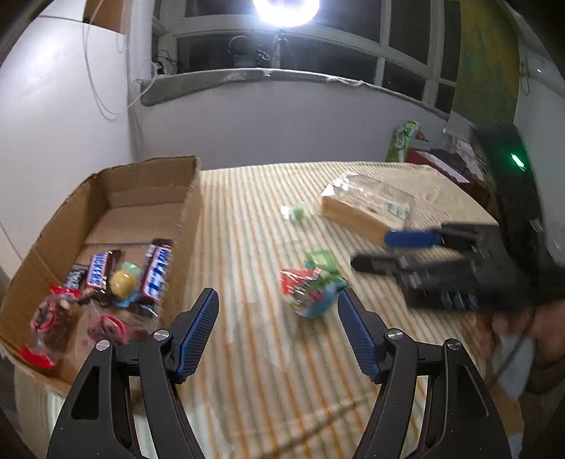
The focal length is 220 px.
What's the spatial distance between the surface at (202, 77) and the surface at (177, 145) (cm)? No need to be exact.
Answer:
It comes to 25 cm.
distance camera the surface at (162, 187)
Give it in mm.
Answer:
It's 237 mm away.
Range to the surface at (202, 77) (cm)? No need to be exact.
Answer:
It's roughly 53 cm from the lens.
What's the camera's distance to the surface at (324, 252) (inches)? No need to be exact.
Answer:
I'd estimate 8 in.
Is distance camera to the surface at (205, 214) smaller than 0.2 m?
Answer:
No.
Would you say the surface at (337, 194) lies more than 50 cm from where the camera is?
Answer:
No.
